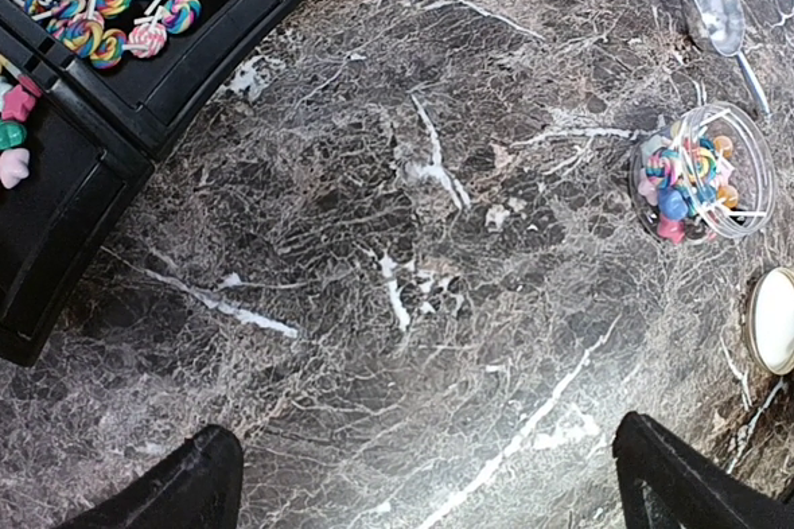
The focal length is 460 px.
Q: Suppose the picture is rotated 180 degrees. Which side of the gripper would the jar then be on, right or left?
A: left
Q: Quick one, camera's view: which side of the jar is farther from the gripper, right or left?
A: right
